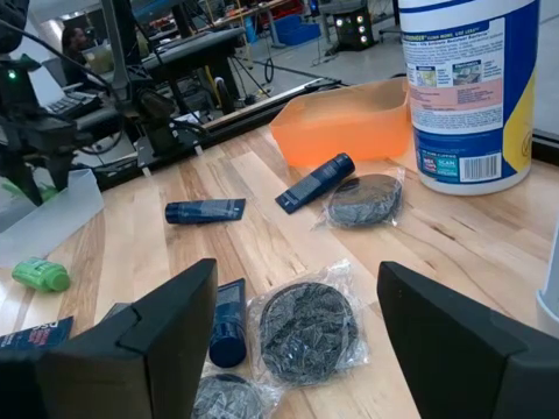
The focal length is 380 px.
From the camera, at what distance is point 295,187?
0.477 meters

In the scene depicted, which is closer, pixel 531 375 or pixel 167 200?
pixel 531 375

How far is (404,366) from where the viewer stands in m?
0.092

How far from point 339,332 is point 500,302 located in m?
0.116

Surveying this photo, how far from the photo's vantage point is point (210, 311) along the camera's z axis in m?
0.097

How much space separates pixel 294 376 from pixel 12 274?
0.426m

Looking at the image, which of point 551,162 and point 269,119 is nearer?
point 551,162

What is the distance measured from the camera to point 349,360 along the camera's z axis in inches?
10.31

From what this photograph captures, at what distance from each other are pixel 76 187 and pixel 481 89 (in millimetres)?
565

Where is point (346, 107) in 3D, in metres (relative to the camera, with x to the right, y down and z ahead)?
(0.105, -0.160, 0.601)

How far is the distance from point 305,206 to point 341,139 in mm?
113

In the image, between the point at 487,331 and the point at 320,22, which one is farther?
the point at 320,22

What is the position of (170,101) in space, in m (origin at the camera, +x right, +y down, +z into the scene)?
(-0.206, -0.203, 0.707)

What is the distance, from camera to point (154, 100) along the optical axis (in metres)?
0.675

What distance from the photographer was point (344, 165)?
1.537 ft

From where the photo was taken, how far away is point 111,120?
3.620 ft

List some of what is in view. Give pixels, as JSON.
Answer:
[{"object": "clear bin", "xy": [28, 221]}]

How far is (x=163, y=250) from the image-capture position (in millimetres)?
466
